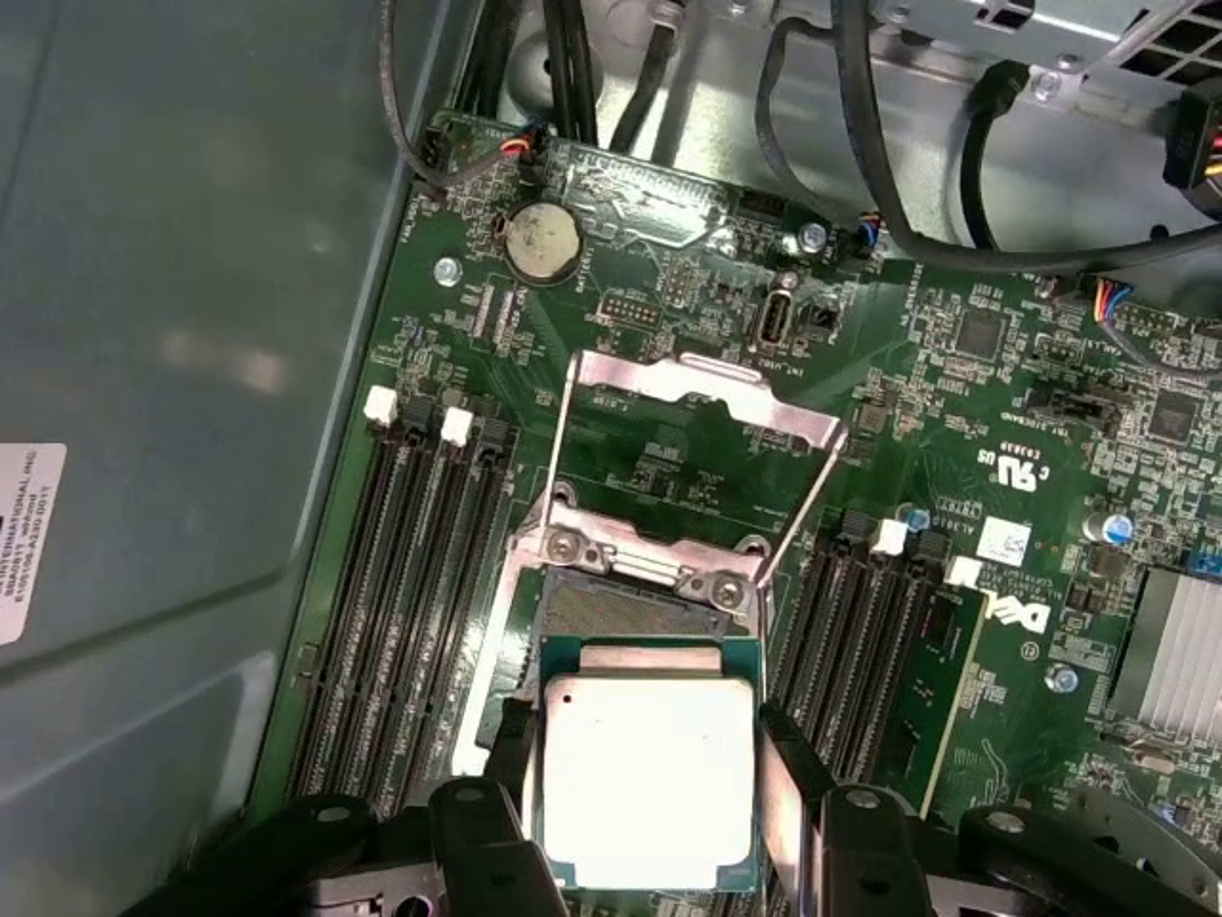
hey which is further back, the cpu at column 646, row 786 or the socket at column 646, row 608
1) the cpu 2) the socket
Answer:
2) the socket
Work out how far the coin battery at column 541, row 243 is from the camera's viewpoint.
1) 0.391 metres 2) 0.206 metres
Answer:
2) 0.206 metres
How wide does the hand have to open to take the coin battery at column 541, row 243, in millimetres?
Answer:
20 millimetres
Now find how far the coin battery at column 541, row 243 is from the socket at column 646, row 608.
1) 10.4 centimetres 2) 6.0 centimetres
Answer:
1) 10.4 centimetres
